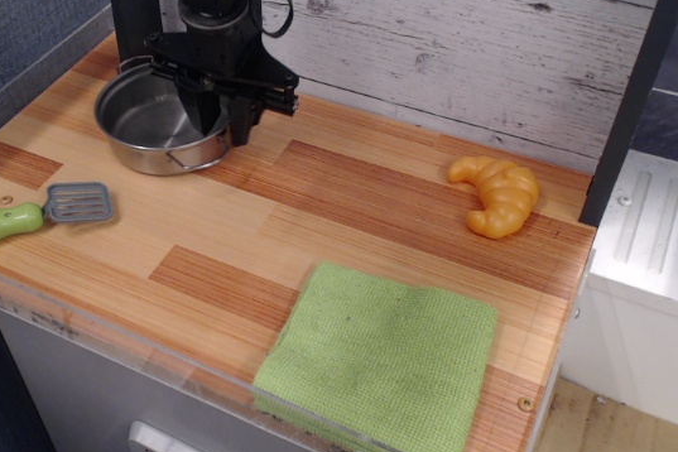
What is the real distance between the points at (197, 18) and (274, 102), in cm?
7.6
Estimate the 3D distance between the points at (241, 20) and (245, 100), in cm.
5.8
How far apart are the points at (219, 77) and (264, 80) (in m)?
0.03
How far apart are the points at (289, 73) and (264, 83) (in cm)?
1.7
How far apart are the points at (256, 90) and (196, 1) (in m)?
0.07
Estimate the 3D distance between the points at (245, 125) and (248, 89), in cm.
2.7
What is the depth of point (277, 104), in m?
0.47
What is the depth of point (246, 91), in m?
0.47
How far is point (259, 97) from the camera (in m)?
0.48
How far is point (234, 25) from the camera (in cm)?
42.5
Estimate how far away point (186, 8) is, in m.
0.43
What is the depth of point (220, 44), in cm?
44.0
